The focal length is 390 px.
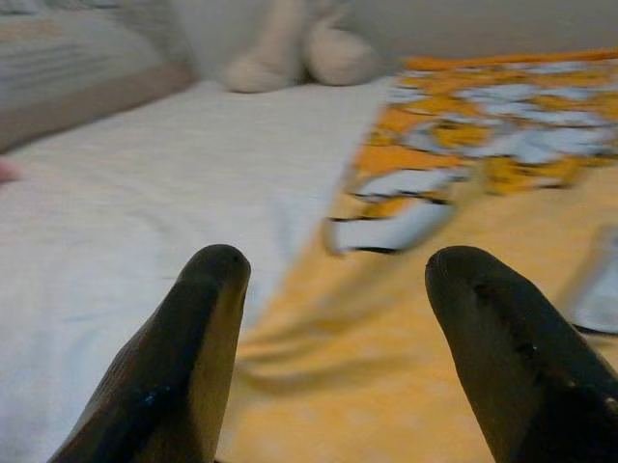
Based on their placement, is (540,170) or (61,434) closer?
(61,434)

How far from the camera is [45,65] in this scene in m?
0.957

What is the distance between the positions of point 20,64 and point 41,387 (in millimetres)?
910

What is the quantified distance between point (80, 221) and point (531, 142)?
2.130 feet

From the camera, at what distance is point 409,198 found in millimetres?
465

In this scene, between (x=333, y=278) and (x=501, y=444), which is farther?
(x=333, y=278)

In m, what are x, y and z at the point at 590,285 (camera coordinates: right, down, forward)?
(0.211, 0.041, 0.293)

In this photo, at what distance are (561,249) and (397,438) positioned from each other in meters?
0.220

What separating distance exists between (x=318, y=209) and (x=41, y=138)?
2.707ft

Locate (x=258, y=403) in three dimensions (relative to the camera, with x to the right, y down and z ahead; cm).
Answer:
(-3.3, 11.5, 26.2)

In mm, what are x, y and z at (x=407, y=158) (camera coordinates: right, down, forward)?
(144, -104, 570)

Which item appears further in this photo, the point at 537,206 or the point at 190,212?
the point at 190,212

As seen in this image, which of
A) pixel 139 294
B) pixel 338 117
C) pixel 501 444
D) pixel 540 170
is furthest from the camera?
pixel 338 117

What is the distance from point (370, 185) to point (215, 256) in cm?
43.7

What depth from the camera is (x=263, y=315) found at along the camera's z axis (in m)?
0.305

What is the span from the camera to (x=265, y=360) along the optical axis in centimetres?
27.0

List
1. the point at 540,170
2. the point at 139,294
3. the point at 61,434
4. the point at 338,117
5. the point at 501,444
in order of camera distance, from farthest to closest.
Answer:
1. the point at 338,117
2. the point at 540,170
3. the point at 139,294
4. the point at 61,434
5. the point at 501,444

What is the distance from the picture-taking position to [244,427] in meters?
0.251

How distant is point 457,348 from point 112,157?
2.814ft

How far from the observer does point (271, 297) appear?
35.8 cm

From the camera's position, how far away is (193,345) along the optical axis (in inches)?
2.44

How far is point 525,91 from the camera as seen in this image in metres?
0.846

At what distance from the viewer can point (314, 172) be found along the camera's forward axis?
60.2cm
